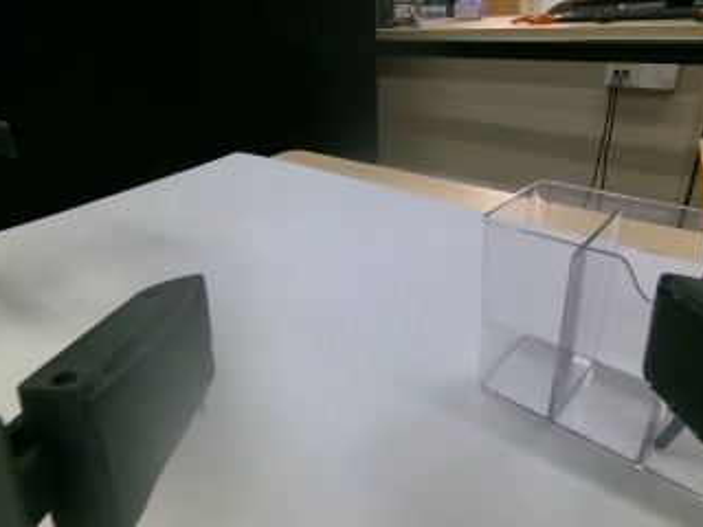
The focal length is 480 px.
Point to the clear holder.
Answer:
(578, 319)

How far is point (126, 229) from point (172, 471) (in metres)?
0.32

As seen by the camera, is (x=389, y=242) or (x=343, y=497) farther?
(x=389, y=242)

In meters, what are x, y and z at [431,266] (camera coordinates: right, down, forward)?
(0.064, 0.003, 0.373)

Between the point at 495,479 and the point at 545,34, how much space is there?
1403 millimetres

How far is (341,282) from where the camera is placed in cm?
36.5

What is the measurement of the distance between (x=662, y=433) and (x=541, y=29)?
1.44 metres

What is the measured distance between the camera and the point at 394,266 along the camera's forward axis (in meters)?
0.38

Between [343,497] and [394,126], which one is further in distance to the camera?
[394,126]

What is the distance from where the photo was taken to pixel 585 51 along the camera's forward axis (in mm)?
973

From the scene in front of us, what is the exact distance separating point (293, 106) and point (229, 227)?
1.28 m

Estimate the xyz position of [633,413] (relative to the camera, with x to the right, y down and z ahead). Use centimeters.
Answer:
(11.8, 6.3, 19.2)

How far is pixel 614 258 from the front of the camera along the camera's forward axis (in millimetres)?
169

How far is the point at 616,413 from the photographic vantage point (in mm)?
198

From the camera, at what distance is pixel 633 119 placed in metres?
1.29

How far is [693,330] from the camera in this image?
0.08 metres

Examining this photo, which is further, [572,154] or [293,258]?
[572,154]

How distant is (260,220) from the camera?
48.0cm
